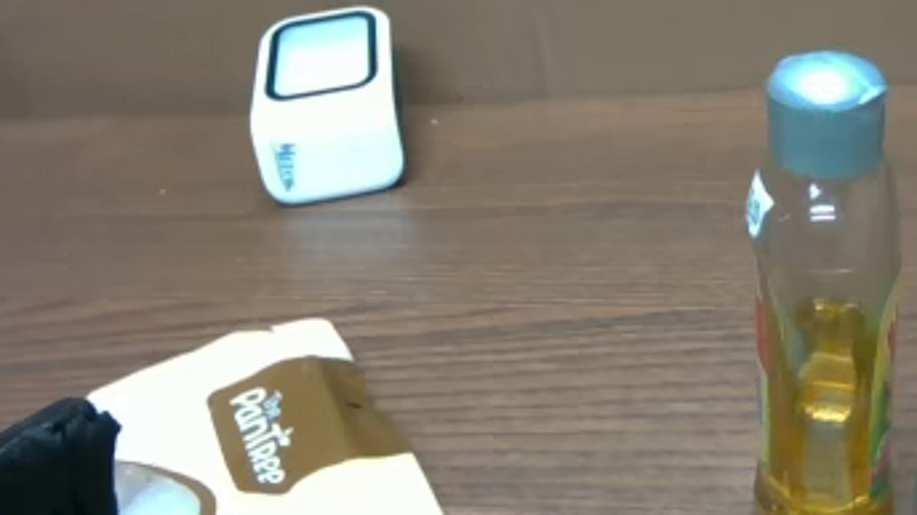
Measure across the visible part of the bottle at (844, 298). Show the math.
Real size ≈ 3.8 cm
Opposite edges: (757, 301), (893, 297)
Size in pixels = √((893 - 757)² + (301 - 297)²) = 136 px
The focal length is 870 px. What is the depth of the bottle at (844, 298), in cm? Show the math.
Distance = focal length × real size / size in pixels = 870 × 3.8 / 136 = 24.3 cm
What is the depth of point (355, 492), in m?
0.31
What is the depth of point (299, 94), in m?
0.55
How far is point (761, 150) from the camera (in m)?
0.54
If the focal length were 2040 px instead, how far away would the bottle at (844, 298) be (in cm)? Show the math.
Distance = focal length × real size / size in pixels = 2040 × 3.8 / 136 = 57.0 cm
